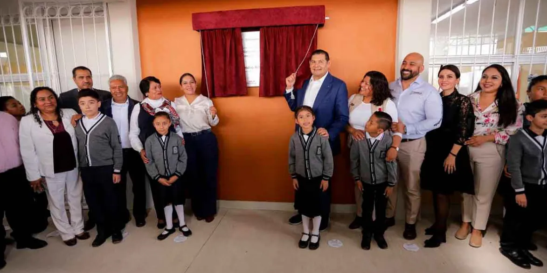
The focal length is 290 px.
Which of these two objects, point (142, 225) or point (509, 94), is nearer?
point (509, 94)

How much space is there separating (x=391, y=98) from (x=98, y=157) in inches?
103

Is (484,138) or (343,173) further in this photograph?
(343,173)

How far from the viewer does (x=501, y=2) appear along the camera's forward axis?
285 centimetres

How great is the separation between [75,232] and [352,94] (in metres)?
3.00

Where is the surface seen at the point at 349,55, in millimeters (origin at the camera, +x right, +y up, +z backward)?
(784, 838, -2943)

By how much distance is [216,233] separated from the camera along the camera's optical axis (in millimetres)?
2750

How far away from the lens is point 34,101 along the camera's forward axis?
2381 millimetres

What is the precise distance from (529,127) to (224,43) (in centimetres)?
279

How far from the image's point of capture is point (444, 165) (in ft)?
7.87

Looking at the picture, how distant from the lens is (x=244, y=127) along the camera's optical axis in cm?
321

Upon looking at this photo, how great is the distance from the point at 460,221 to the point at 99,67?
166 inches

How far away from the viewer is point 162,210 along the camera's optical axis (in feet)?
9.44

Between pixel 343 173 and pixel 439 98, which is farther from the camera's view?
pixel 343 173

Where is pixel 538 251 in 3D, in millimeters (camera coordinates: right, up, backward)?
(2188, -950, -2365)

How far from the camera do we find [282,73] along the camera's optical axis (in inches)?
117

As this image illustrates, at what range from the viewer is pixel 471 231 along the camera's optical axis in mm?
2615

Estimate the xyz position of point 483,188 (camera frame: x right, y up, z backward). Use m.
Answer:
(1.77, -0.44, -2.42)

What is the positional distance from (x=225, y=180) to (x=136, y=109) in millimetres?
1250

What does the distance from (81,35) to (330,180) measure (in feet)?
10.5

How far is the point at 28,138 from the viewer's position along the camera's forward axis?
236 centimetres
